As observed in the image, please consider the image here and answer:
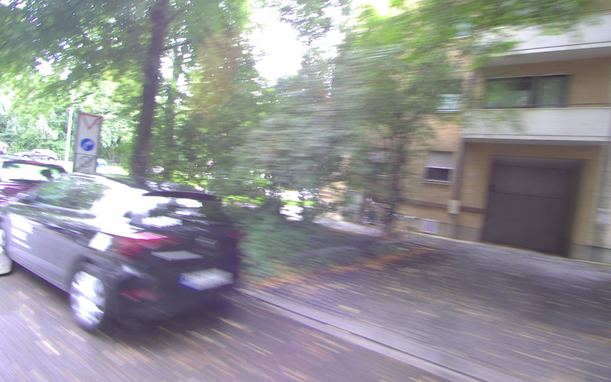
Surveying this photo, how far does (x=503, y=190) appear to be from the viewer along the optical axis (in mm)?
14138

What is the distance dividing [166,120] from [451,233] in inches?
433

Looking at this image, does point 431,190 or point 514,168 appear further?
point 514,168

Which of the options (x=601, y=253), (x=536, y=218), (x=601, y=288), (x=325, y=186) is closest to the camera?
(x=325, y=186)

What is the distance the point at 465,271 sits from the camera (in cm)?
706

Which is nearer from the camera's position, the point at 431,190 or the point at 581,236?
the point at 581,236

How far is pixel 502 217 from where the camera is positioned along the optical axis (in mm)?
14220

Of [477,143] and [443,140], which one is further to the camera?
[477,143]

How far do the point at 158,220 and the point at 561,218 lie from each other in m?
15.8

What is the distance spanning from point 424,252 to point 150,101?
8.63 metres

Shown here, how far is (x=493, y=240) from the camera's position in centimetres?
1323

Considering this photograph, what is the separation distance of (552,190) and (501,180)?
6.13 feet

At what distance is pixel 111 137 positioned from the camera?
183ft

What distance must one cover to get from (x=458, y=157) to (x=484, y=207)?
2.10 m

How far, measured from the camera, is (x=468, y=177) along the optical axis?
39.4 ft

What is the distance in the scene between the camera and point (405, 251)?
27.6ft

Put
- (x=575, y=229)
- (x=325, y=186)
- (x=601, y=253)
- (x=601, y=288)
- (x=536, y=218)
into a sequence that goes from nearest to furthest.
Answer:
(x=325, y=186) → (x=601, y=288) → (x=601, y=253) → (x=575, y=229) → (x=536, y=218)

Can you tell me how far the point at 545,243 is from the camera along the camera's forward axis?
13388mm

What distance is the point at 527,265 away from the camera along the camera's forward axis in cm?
833

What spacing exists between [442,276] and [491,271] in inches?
67.7

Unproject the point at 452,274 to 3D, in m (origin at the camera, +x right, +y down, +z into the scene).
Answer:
(3.07, 1.53, 6.63)

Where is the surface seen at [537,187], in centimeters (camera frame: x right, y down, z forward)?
(992, -52, 1351)

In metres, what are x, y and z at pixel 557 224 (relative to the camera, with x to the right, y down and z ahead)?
(10.52, 1.01, 13.18)
